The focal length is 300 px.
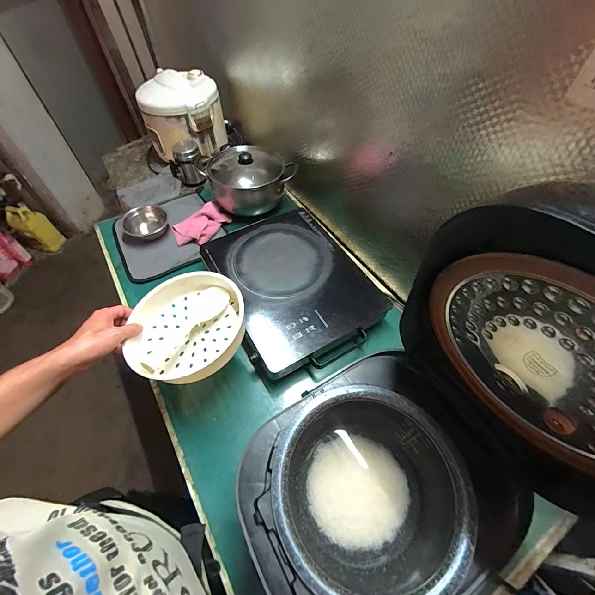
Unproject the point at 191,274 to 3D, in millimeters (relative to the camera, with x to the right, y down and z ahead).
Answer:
(-206, -44, 589)

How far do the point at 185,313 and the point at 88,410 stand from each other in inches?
50.45

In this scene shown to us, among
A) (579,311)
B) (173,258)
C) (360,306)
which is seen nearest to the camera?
(579,311)

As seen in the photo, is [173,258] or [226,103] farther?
[226,103]

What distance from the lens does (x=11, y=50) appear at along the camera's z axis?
154.4cm

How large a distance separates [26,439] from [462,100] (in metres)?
2.045

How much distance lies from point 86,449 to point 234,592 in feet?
4.313

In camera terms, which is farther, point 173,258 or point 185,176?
point 185,176

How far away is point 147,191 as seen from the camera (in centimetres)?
107.8

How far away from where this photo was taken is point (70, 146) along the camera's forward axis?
204.6 cm

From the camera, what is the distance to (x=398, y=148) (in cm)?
57.8

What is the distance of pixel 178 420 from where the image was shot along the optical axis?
60.1 centimetres

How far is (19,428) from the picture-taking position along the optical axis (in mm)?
1437

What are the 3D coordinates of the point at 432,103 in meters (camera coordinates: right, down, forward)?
(0.216, -0.312, 0.486)

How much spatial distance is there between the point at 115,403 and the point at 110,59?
1653mm

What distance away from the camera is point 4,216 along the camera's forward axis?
184.6 cm

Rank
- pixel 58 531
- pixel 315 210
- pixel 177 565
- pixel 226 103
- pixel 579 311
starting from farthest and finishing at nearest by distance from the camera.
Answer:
pixel 226 103
pixel 315 210
pixel 177 565
pixel 58 531
pixel 579 311

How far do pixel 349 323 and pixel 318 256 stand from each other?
0.205 meters

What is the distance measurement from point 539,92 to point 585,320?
0.312 meters

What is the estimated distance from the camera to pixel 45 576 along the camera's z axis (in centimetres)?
20.9

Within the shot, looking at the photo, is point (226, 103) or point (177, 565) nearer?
point (177, 565)

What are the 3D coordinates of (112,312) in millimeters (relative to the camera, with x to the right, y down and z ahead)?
(-315, 26, 517)

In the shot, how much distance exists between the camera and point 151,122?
102.3 cm
